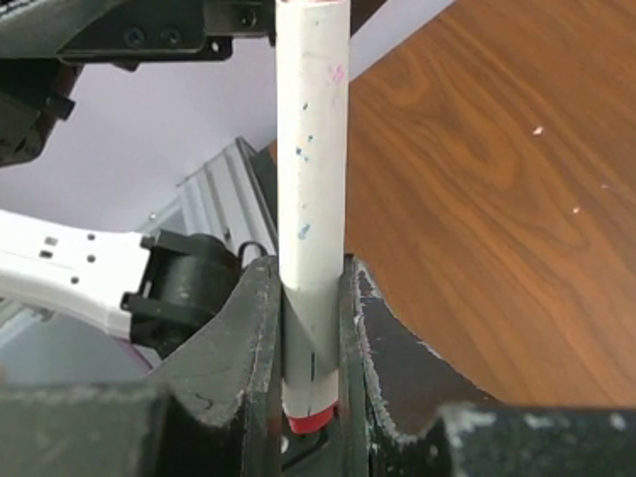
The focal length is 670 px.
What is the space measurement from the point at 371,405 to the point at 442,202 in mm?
493

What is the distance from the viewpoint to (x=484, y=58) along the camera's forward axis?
2.023 feet

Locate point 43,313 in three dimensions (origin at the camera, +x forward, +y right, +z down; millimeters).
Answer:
(801, -329, 89)

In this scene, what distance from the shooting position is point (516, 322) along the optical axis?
463mm

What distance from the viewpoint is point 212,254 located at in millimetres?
482

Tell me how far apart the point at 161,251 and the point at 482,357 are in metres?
0.236

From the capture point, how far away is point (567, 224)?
0.479 metres

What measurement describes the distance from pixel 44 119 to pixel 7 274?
7.62 inches

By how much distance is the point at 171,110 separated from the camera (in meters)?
0.722

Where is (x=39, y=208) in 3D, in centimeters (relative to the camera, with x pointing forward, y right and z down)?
(75.6, -31.7, -3.4)

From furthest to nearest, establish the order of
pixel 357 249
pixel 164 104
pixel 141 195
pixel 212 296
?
pixel 141 195, pixel 164 104, pixel 357 249, pixel 212 296

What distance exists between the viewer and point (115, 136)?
2.370 feet

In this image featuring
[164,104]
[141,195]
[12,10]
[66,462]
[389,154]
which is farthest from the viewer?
[141,195]

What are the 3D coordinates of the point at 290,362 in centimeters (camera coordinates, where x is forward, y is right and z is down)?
(13.0, -0.5, 2.4)

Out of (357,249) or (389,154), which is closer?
(357,249)

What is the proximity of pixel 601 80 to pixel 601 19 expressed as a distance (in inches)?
2.83

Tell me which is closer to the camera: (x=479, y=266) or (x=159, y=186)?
(x=479, y=266)

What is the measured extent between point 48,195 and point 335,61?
28.02 inches

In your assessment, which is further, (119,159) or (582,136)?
(119,159)

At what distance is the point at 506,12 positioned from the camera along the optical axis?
63.2 centimetres

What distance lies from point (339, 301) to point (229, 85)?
0.627m

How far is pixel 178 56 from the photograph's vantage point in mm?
177

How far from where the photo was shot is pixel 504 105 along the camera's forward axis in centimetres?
57.1
